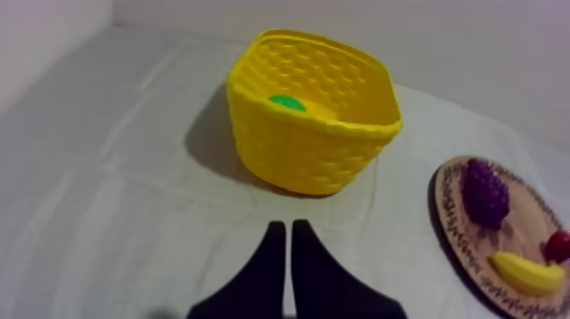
**Looking at the basket at pixel column 305, row 149, how wide is it?**
~17.4 centimetres

**Tell me the distance between the camera and the basket at pixel column 305, row 149.**
~32.1 centimetres

